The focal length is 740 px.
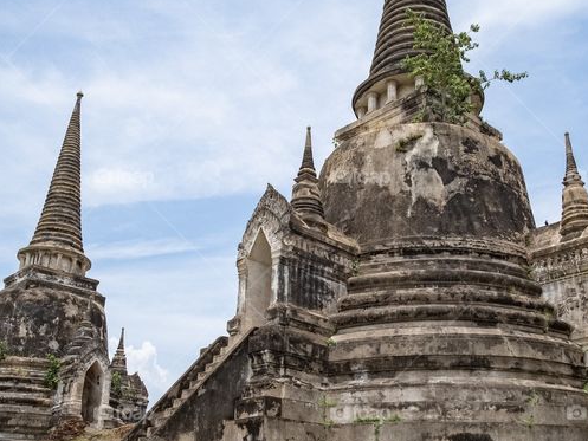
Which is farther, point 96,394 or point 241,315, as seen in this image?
point 96,394

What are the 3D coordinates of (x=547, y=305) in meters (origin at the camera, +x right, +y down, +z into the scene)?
(5.41, 1.82, 15.55)

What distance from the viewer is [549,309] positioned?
1553 cm

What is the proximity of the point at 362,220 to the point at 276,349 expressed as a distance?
4.85 m

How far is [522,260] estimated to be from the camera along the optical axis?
55.0ft

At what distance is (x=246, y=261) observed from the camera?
1671cm

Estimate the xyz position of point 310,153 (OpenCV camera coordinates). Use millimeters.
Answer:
(429, -1661, 18436)

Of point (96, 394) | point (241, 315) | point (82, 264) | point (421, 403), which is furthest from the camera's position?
point (82, 264)

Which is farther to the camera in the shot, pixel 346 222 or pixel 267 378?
pixel 346 222

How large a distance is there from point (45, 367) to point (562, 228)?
17.6 metres

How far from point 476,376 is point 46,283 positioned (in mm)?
18393

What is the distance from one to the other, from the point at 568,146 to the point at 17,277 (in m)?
19.8

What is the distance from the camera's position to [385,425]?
13272mm

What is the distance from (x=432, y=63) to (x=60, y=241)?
16.3 meters

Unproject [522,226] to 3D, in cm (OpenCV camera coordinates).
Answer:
(555, 14, 1777)

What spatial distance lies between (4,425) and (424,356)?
15709 mm

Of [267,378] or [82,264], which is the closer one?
[267,378]

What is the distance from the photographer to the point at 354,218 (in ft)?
58.3

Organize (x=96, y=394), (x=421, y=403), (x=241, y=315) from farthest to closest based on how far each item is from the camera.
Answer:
1. (x=96, y=394)
2. (x=241, y=315)
3. (x=421, y=403)

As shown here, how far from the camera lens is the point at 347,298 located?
52.2ft

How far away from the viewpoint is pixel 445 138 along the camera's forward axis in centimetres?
1766

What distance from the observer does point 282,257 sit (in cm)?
1542

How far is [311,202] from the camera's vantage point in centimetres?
1738
